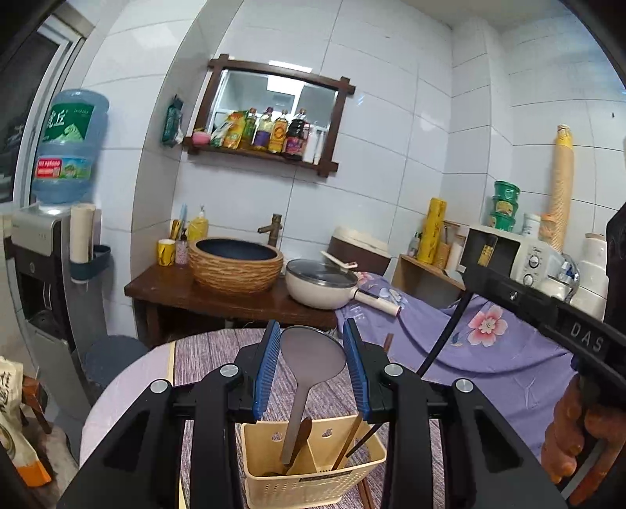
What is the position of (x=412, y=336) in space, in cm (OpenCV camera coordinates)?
(36.2, 26.4, 78.9)

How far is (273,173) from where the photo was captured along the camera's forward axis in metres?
1.110

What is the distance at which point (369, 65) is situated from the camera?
101.7 centimetres

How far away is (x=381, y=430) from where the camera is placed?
36.9 cm

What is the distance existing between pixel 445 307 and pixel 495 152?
891 mm

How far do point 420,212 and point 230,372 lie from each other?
146.8cm

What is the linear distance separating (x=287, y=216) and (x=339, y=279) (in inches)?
18.97

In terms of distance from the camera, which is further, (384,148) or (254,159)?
(384,148)

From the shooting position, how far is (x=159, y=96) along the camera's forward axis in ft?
1.860

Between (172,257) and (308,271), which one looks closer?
(308,271)

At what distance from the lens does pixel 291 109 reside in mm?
1040

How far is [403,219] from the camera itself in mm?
1319

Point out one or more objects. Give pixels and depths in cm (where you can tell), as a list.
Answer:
- metal spoon [309, 360]
- woven basin [235, 270]: 76.4 cm
- brown chopstick [348, 443]: 22.3 cm
- cream utensil basket [313, 482]
- microwave [509, 255]: 72.8 cm
- lidded pan [321, 280]: 82.5 cm

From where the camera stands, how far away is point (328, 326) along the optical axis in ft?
2.750

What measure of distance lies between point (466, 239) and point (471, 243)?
0.136 ft

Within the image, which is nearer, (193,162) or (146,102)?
(146,102)

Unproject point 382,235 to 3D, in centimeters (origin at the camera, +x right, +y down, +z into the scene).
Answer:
(39.2, -15.5, 131.9)

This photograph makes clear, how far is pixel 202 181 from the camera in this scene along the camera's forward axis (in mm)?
1045
